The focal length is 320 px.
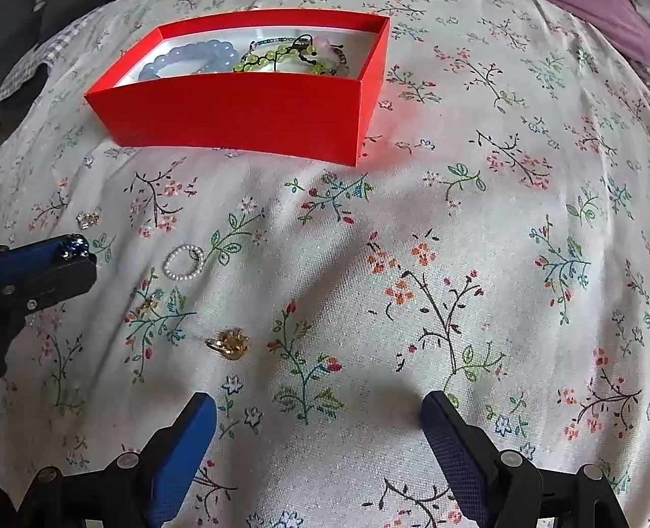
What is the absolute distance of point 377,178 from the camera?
6.18 inches

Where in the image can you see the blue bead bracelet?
(188, 53)

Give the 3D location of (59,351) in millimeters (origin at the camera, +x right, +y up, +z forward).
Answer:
(-159, -44, 133)

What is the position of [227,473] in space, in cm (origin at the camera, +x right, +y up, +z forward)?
(-4.2, -8.7, 10.7)

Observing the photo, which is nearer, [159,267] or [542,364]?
[542,364]

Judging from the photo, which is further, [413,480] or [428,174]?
[428,174]

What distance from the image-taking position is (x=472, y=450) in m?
0.07

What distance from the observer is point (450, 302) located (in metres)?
0.13

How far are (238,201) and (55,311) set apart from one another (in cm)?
13.7

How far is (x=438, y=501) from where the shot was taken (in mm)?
94

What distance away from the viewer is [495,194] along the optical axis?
0.15 metres

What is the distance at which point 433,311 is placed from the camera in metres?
0.13

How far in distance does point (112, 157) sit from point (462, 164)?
0.23 meters

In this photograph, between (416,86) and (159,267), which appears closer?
(159,267)

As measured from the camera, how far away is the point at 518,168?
0.518 feet

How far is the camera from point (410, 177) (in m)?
0.15

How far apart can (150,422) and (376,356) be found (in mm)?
108

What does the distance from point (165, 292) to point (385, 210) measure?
0.377 ft
